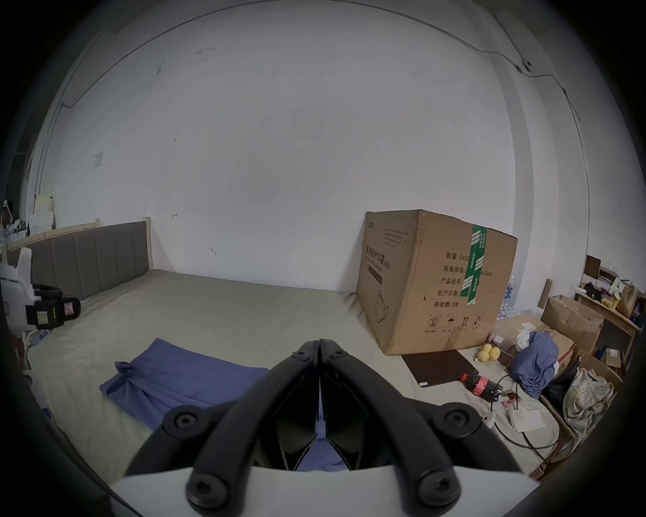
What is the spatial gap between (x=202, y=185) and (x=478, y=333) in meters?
1.674

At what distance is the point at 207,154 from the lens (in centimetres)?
95.6

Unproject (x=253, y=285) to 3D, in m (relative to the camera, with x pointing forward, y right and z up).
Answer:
(1.076, -0.409, -0.156)

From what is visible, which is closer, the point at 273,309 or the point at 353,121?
the point at 273,309

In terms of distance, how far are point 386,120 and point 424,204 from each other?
0.587 metres

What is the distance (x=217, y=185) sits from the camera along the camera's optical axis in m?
1.009

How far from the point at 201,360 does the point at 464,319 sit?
0.909 m

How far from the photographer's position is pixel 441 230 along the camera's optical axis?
50.1 centimetres

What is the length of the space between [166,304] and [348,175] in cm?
117.0

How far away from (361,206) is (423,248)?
627 millimetres

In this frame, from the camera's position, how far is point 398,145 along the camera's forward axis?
38.85 inches

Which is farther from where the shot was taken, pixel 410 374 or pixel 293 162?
pixel 293 162

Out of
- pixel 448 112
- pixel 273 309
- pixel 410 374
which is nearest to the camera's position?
pixel 410 374

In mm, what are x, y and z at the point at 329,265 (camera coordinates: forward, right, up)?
(1143, 40, -35)

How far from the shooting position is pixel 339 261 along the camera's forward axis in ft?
3.745

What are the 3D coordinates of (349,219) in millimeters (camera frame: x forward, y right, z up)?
(1087, 150, 231)

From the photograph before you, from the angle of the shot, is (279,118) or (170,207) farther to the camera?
(170,207)

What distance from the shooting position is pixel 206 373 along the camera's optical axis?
0.403 m

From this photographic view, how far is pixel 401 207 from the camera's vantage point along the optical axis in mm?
1078

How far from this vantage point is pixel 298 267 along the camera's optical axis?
3.733ft

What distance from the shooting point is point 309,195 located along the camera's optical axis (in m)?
1.049

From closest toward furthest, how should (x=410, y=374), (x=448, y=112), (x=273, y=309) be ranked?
(x=410, y=374) → (x=273, y=309) → (x=448, y=112)

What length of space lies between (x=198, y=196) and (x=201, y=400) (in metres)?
1.137
